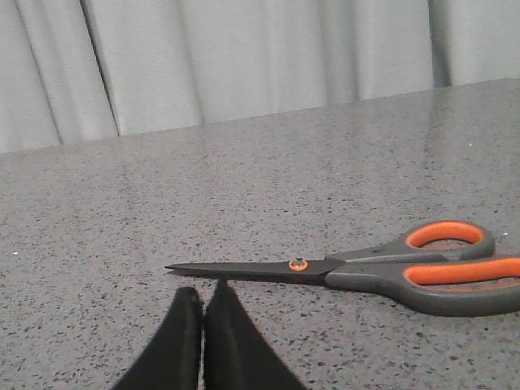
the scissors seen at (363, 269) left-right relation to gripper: right
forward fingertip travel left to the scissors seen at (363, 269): 12.8 centimeters
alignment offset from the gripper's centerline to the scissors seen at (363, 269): 8.6 centimeters to the right and 6.2 centimeters down
